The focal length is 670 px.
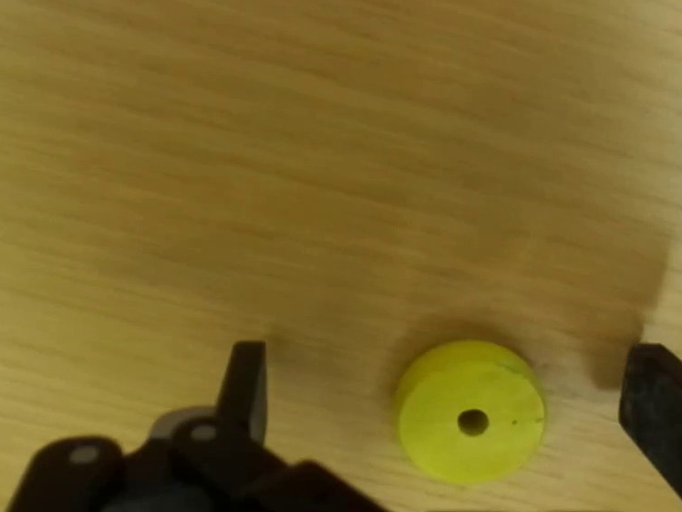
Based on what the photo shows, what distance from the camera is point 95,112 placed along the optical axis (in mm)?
146

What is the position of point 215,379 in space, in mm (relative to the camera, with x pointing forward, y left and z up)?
(170, 32, -32)

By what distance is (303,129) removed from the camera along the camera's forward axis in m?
0.147

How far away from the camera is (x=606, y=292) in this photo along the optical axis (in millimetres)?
160

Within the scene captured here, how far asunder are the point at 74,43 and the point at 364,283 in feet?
0.271

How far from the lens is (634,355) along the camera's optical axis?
0.507 ft

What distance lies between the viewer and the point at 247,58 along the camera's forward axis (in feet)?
0.464

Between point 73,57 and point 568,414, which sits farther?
point 568,414

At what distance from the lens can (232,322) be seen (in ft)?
0.539

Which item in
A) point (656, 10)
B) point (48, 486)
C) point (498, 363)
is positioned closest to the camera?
point (48, 486)

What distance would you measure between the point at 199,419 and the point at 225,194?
5.7cm

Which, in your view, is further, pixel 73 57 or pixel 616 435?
pixel 616 435

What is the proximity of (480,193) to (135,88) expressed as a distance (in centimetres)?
7.9

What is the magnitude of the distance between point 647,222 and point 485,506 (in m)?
0.088

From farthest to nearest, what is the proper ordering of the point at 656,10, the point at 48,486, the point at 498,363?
the point at 498,363
the point at 656,10
the point at 48,486

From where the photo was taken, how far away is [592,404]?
6.75 inches

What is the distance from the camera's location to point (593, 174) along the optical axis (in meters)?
0.150

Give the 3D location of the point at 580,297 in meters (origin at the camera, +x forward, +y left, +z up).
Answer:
(0.161, -0.057, -0.010)

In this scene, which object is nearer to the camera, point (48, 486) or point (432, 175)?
point (48, 486)

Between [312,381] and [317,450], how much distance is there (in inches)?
0.84

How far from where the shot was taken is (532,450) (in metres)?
0.164

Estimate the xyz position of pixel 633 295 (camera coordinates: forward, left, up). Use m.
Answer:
(0.160, -0.069, -0.009)

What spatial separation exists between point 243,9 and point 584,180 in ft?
0.269
